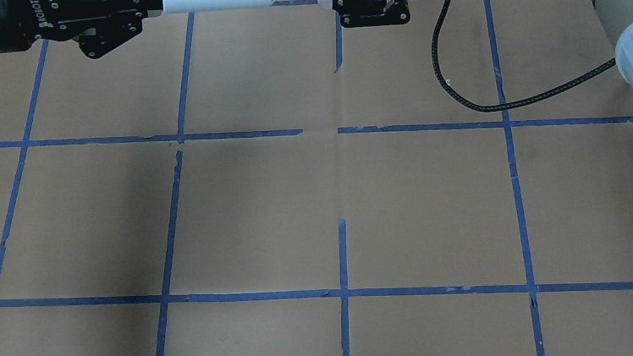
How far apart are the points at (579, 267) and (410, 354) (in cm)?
25.0
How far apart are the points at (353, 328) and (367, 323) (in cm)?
2.0
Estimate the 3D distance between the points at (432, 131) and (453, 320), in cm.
27.0
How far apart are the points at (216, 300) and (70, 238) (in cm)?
23.1
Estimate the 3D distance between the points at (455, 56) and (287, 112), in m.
0.277
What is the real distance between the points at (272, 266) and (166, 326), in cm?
15.9
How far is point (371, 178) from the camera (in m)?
0.849
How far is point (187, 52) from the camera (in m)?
0.955
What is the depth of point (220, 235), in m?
0.829
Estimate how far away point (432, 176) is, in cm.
84.2
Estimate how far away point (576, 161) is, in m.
0.842
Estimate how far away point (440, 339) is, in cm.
75.3
